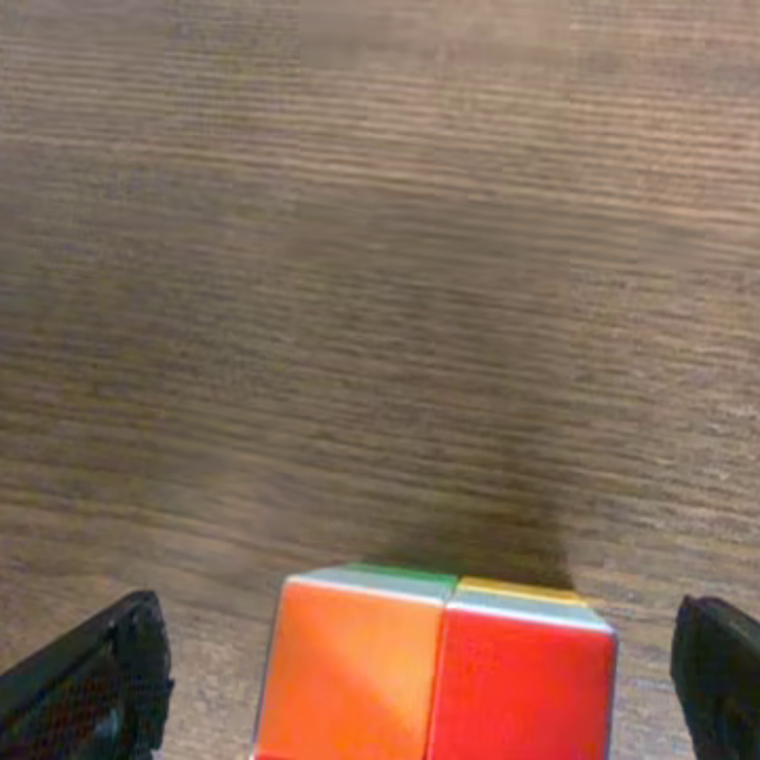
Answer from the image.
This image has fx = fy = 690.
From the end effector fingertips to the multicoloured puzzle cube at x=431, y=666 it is 0.005 meters.
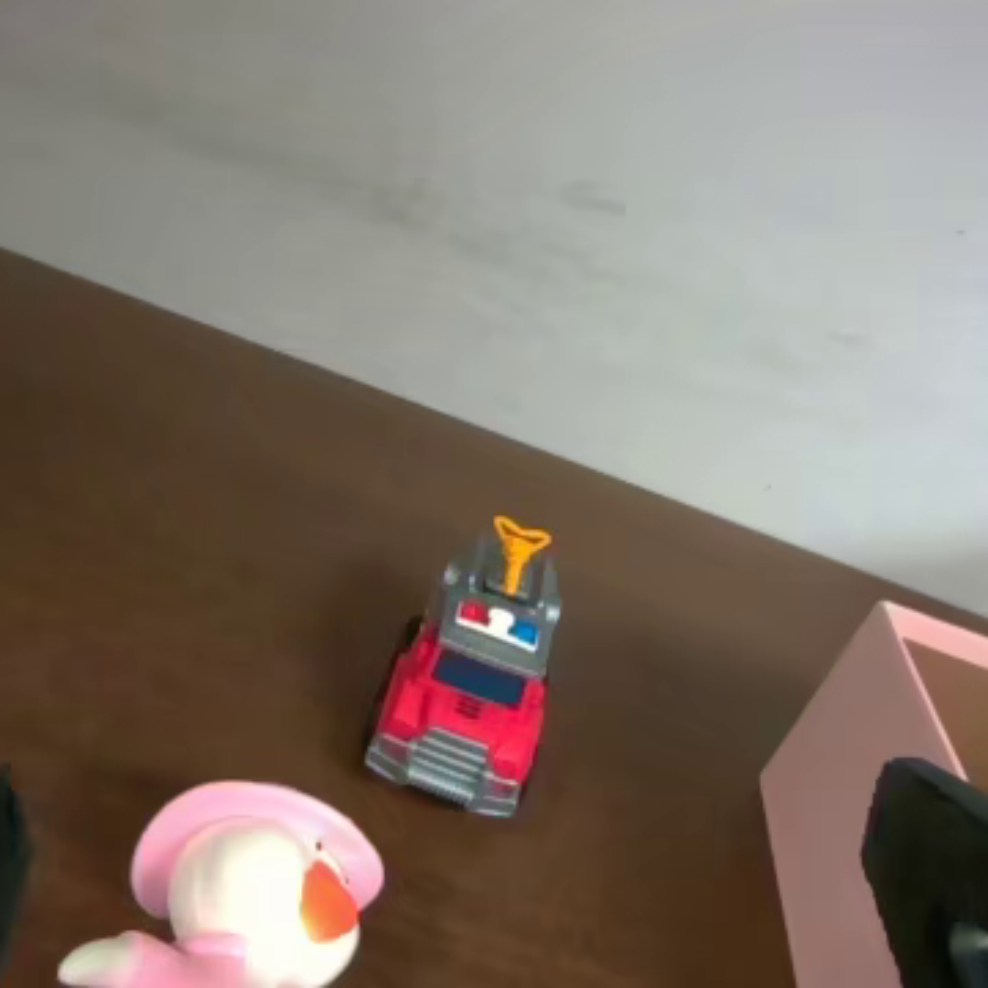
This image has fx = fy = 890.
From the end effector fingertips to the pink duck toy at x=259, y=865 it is 0.147 meters.
